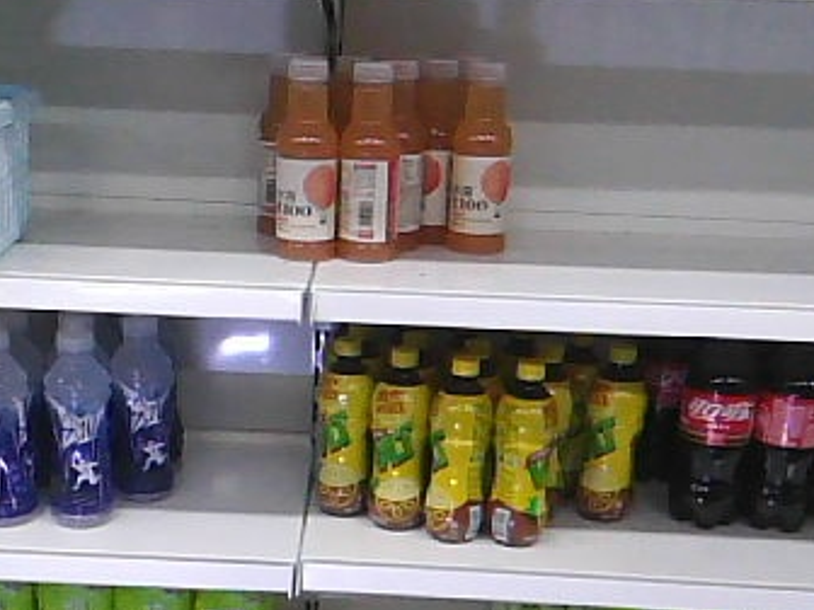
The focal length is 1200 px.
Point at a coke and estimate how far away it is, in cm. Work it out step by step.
Location: (715, 427)
Edge pixels: (680, 429), (749, 438)
Size in pixels = √((749 − 680)² + (438 − 429)²) = 70 px
Actual size ≈ 7.5 cm
Distance from the camera = focal length × actual size ÷ size in pixels = 1200 × 7.5 ÷ 70 = 128.6 cm
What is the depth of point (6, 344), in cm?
128.0
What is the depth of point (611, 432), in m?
1.34
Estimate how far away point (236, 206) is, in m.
1.47
